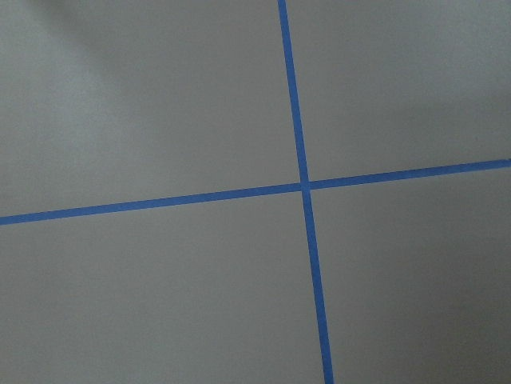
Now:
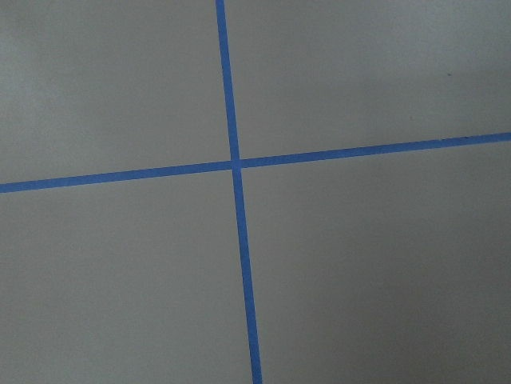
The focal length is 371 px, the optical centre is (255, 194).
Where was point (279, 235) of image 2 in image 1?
[348, 254]
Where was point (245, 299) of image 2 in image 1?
[317, 316]
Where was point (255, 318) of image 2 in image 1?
[327, 335]
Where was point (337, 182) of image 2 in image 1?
[405, 202]
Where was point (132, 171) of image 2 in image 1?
[209, 194]
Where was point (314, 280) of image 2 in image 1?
[385, 298]
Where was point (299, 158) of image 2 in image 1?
[366, 179]
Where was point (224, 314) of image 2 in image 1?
[297, 330]
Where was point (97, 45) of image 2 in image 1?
[175, 78]
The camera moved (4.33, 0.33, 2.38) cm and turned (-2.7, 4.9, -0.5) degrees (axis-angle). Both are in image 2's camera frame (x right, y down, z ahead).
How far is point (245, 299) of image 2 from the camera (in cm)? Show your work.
Match in image 1: (317, 316)
Lens distortion: small
With the camera's turn undone = (317, 316) rotated by (2.7, -4.9, 0.5) degrees = (283, 296)
Parallax in x = 283 − 245 = 38 px
Pixels from centre = 283 − 255 = 28 px
Depth = (focal length × move right − pixels from centre × move ahead) ÷ parallax = (371 × 4.33 − 28 × 2.38) ÷ 38 = (1606.43 − 66.64) ÷ 38 = 1539.79 ÷ 38 = 40.5 cm
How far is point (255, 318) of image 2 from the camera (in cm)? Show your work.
Match in image 1: (327, 335)
Lens distortion: small
With the camera's turn undone = (327, 335) rotated by (2.7, -4.9, 0.5) degrees = (293, 314)
Parallax in x = 293 − 255 = 38 px
Pixels from centre = 293 − 255 = 38 px
Depth = (focal length × move right − pixels from centre × move ahead) ÷ parallax = (371 × 4.33 − 38 × 2.38) ÷ 38 = (1606.43 − 90.44) ÷ 38 = 1515.99 ÷ 38 = 39.9 cm
